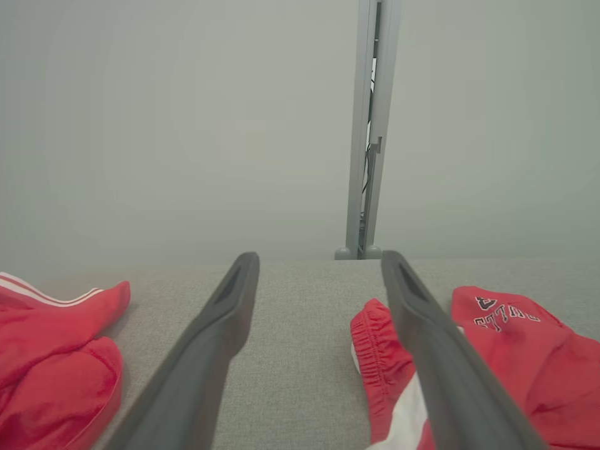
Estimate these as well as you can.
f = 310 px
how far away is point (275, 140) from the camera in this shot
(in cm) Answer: 65cm.
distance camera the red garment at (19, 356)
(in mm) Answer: 236mm.
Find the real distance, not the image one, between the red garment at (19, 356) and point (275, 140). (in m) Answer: 0.52m.
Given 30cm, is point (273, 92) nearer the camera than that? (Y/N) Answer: N.
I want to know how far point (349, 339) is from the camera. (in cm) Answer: 29cm.
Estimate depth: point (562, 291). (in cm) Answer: 36cm.
